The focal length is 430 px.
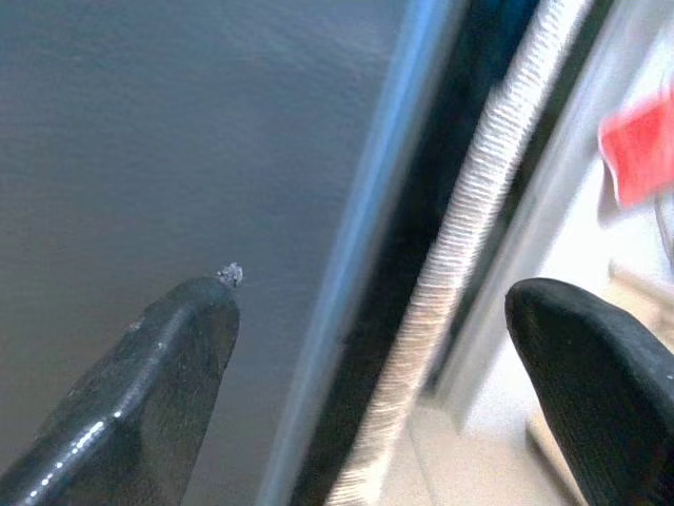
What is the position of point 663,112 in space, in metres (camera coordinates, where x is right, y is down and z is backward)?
(0.729, -0.319, -0.941)

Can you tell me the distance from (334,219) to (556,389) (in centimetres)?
6.7

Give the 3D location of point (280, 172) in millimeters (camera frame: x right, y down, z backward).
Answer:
(-16, -21, -109)

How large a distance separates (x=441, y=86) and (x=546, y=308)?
2.62 inches

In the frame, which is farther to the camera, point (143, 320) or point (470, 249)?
point (470, 249)

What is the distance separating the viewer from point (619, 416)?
64 mm

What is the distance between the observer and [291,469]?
14.6 centimetres

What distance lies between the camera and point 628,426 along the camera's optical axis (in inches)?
2.44

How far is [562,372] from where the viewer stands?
0.077 metres

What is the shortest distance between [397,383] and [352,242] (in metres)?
0.053

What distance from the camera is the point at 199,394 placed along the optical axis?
76 mm

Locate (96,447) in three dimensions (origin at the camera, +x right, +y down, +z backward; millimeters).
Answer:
(-31, 24, -52)

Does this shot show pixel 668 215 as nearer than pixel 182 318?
No

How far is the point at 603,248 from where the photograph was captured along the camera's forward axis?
1079 millimetres

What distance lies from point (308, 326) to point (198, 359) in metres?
0.055

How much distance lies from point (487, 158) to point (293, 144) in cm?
5.4

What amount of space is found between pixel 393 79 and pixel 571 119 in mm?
1128

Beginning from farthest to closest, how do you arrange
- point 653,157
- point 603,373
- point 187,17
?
point 653,157 → point 187,17 → point 603,373

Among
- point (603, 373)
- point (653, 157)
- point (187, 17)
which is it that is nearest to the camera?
point (603, 373)

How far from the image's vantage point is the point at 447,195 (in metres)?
0.121

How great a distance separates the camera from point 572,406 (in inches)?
2.93

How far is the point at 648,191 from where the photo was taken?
98.2cm

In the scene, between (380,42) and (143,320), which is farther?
(380,42)
